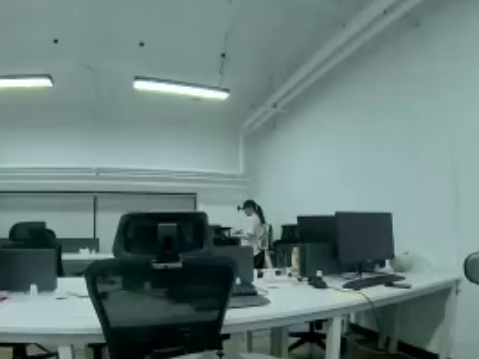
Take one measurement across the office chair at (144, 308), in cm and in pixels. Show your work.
True size ≈ 47.3 cm
Edge pixels: (97, 317), (230, 292)
Size in pixels = √((230 - 97)² + (317 - 292)²) = 135 px
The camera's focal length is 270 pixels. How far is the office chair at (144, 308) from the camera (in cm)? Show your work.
Distance from the camera = focal length · true size / size in pixels = 270 · 47.3 / 135 = 94.6 cm
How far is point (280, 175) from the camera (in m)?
4.078
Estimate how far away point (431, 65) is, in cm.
178.3
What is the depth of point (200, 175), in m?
4.631
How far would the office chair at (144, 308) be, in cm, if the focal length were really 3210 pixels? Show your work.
Distance from the camera = focal length · true size / size in pixels = 3210 · 47.3 / 135 = 1124.7 cm
